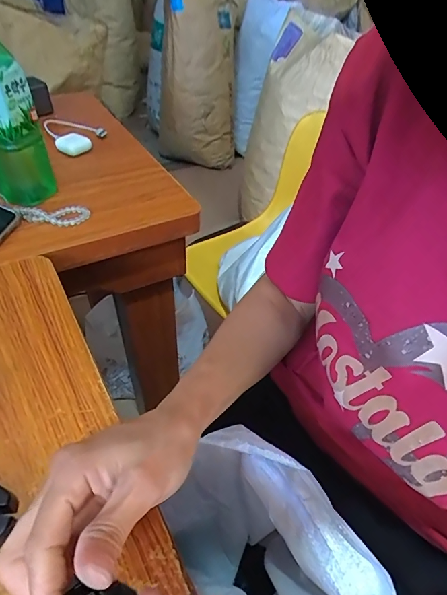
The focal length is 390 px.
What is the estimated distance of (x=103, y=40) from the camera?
132.5cm

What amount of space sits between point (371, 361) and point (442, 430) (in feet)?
0.201

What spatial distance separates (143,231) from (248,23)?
4.915ft

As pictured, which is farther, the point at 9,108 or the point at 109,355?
the point at 109,355

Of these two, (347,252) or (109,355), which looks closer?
(347,252)

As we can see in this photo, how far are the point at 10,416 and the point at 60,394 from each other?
0.038 metres

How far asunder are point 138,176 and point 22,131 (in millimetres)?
155

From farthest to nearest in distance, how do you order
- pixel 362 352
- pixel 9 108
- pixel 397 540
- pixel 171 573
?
1. pixel 9 108
2. pixel 397 540
3. pixel 362 352
4. pixel 171 573

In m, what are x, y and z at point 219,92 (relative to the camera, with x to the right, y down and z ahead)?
(-0.013, -0.818, 1.608)

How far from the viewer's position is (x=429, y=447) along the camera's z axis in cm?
22.9

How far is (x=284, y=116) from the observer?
113.9cm

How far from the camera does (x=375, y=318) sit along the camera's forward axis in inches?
10.01

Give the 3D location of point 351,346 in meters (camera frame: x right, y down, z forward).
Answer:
(0.092, 0.036, 0.276)

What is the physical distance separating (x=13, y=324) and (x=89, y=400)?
0.114 metres

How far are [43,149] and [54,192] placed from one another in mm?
55

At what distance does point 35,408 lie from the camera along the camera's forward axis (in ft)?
0.995

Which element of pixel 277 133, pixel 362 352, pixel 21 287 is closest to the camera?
pixel 362 352

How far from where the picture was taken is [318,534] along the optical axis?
0.965 ft

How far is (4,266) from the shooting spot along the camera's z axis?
1.373 feet

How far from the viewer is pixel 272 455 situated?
0.998ft

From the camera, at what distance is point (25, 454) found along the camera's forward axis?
278 millimetres

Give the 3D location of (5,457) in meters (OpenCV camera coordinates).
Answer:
(-0.156, 0.114, 0.276)

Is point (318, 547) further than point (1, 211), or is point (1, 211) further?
point (1, 211)
